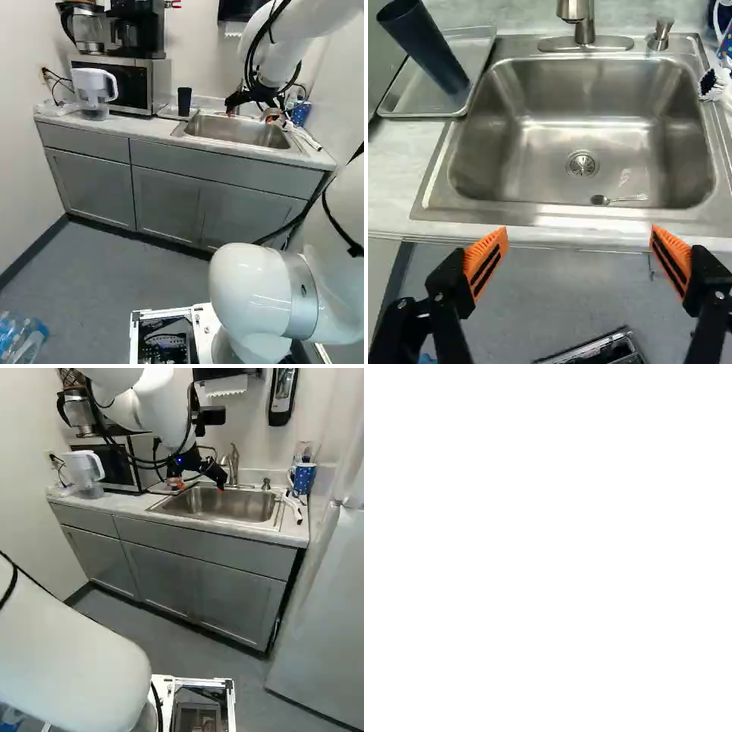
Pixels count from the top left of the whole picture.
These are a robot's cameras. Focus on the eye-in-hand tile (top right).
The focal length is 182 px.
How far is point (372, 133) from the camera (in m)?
0.424
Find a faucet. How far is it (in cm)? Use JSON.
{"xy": [586, 26], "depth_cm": 43.1}
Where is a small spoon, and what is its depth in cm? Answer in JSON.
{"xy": [619, 198], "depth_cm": 55.8}
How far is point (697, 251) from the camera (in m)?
0.127
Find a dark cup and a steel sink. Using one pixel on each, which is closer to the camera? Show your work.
Dark cup: at (421, 45), depth ≈ 34.0 cm
Steel sink: at (581, 136), depth ≈ 64.3 cm
Comparison: 34.0 < 64.3
Answer: dark cup
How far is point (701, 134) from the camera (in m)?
0.391
